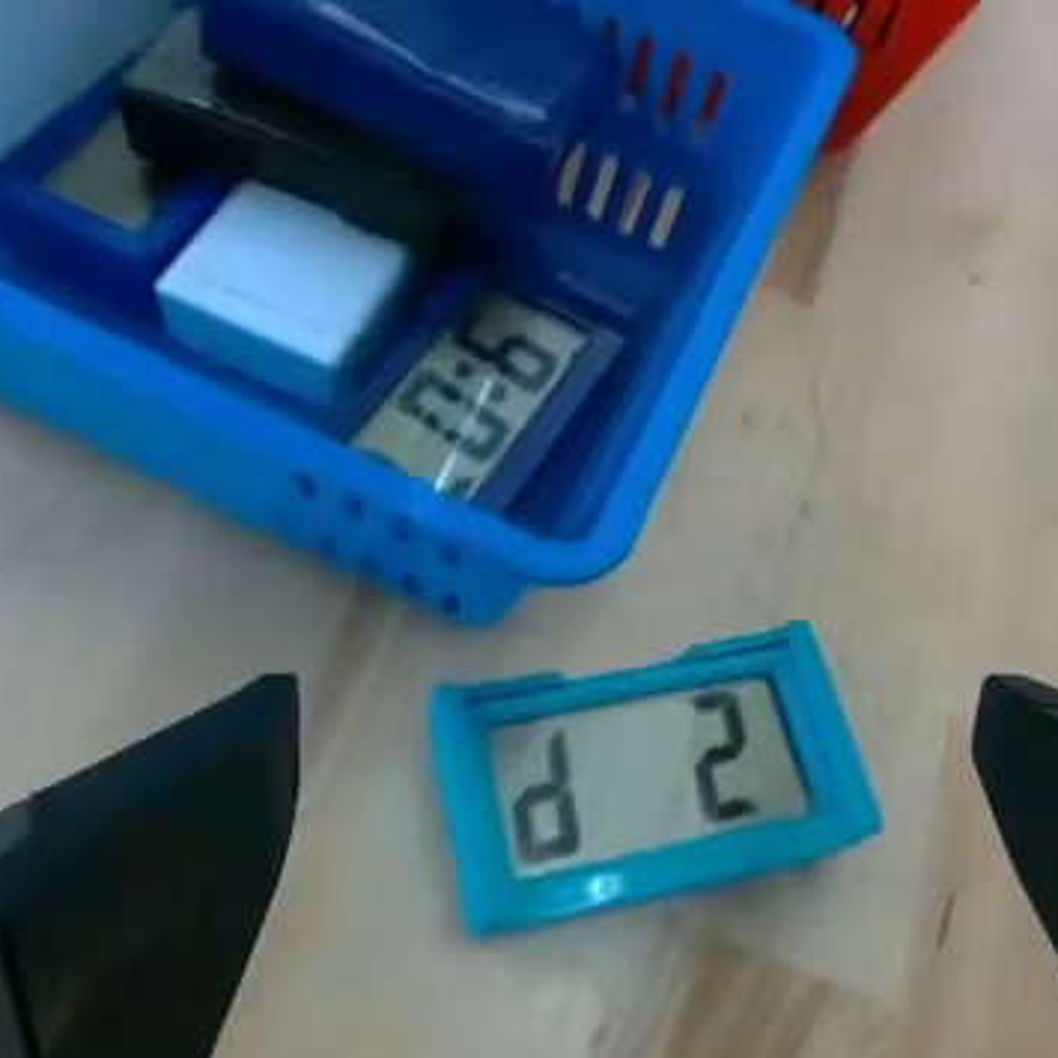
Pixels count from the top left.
Side to side, the width of the blue-and-white block at (284, 284) is about 3.6 cm.
